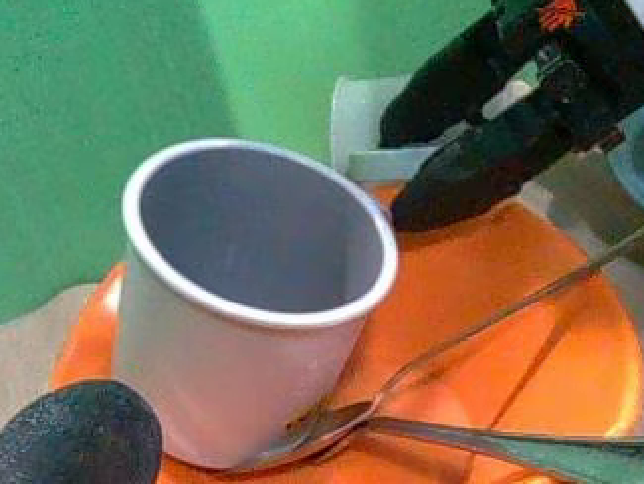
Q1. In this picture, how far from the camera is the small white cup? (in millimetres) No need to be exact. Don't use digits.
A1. two hundred eighty-one millimetres

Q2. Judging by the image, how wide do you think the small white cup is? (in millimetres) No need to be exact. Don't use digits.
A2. seventy-two millimetres

